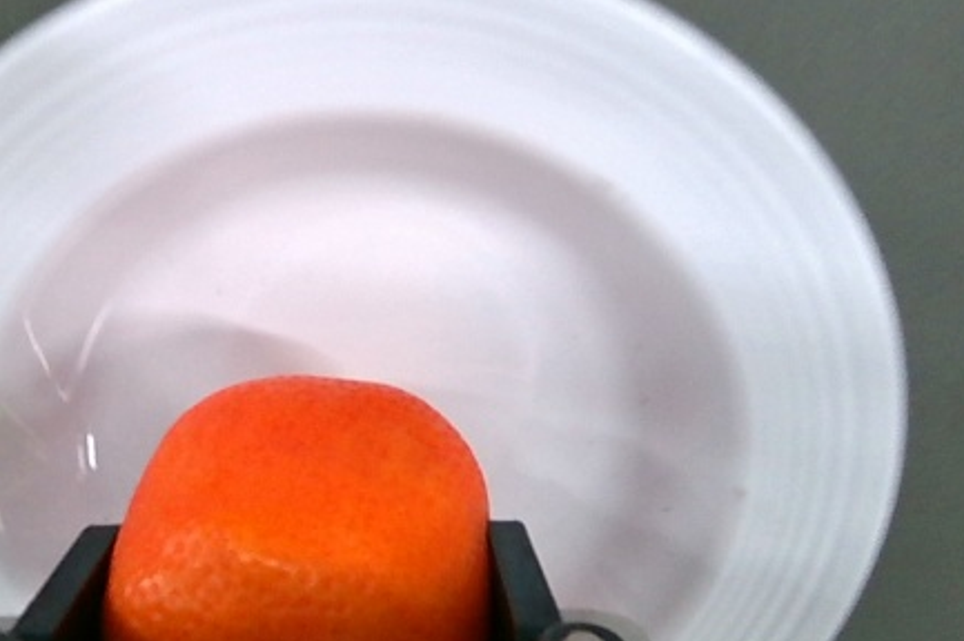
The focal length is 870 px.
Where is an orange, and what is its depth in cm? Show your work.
Location: (297, 619)
Edges: (107, 586), (486, 586)
Span in pixels = 486 - 107 = 379 px
True span ≈ 5.9 cm
Depth = focal length * true span / span in pixels = 870 * 5.9 / 379 = 13.5 cm
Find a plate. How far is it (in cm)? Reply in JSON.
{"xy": [435, 163], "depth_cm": 17.0}
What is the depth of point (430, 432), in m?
0.152
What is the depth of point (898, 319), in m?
0.201
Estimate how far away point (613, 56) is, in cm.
15.3
